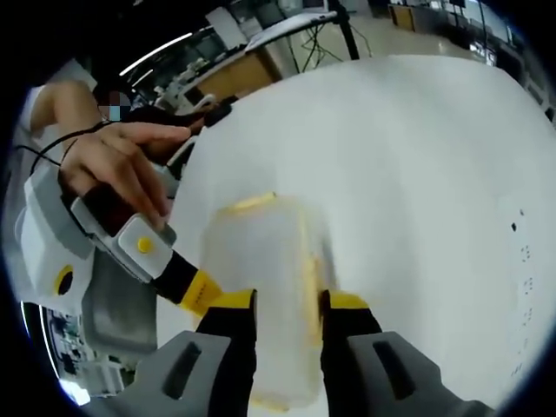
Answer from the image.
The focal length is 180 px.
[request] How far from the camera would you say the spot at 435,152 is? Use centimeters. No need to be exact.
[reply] approx. 18 cm
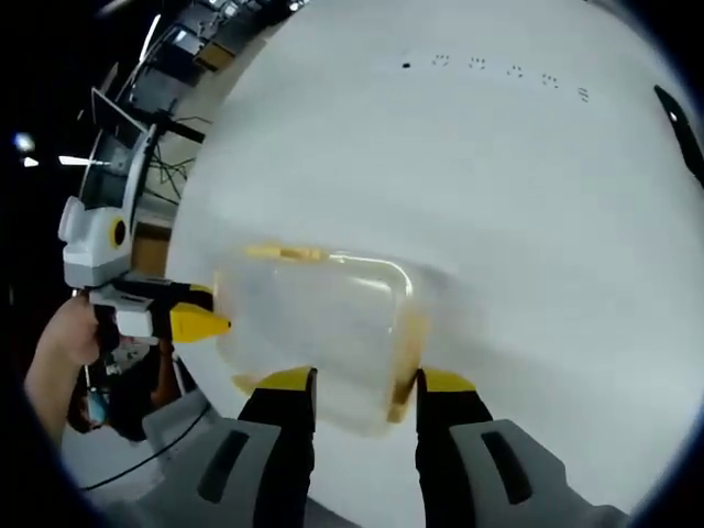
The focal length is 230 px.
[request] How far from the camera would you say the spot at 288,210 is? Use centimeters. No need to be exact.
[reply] approx. 24 cm
